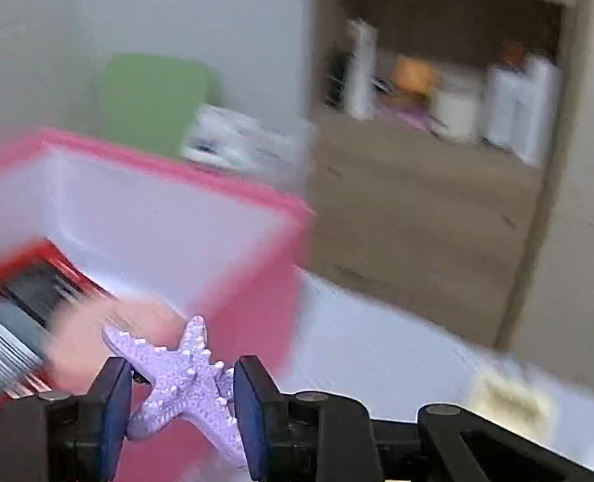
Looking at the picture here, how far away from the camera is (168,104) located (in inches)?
64.83

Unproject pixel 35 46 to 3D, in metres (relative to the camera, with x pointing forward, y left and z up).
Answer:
(1.499, 0.722, 0.558)

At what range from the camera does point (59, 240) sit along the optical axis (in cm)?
42.1

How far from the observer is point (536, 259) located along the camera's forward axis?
40.63 inches

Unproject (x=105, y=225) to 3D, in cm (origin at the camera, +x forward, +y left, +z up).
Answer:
(40.0, 13.3, 1.1)

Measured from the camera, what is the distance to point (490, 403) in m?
0.33

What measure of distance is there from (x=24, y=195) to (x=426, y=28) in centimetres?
107.1

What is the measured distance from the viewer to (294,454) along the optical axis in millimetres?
94

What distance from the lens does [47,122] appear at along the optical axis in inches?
64.24

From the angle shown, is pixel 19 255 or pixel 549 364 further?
pixel 549 364

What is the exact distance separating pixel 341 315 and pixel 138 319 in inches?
6.05

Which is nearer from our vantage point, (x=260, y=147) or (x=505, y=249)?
(x=505, y=249)

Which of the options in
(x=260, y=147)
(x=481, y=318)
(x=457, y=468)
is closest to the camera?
(x=457, y=468)

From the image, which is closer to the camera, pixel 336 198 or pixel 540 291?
pixel 540 291

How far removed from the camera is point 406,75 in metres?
1.18

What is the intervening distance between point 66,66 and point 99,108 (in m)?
0.20

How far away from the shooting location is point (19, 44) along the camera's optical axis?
1.44 meters

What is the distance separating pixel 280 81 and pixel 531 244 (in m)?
0.80

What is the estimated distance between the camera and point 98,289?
1.312 ft

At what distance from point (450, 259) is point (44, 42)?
4.086ft

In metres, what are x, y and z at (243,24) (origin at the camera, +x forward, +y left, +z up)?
(1.498, 0.128, 0.573)

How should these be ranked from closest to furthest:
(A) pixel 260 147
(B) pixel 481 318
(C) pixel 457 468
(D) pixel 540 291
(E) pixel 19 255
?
(C) pixel 457 468 < (E) pixel 19 255 < (D) pixel 540 291 < (B) pixel 481 318 < (A) pixel 260 147

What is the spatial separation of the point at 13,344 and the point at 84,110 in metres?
1.60
